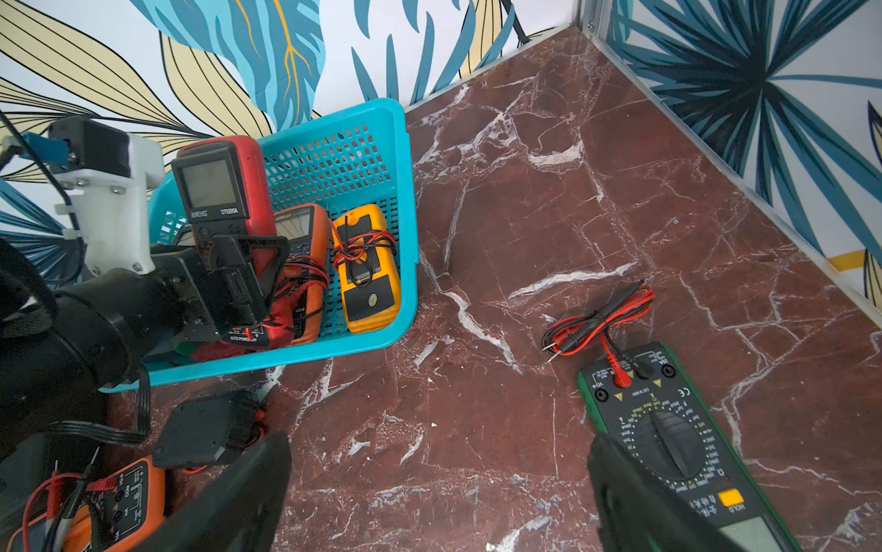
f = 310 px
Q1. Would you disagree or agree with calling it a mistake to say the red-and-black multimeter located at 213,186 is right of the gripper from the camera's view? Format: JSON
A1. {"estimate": "agree"}

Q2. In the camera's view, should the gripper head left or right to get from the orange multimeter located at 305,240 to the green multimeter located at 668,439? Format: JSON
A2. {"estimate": "right"}

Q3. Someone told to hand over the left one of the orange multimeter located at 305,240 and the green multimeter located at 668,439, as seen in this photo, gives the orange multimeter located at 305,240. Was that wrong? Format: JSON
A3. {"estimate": "no"}

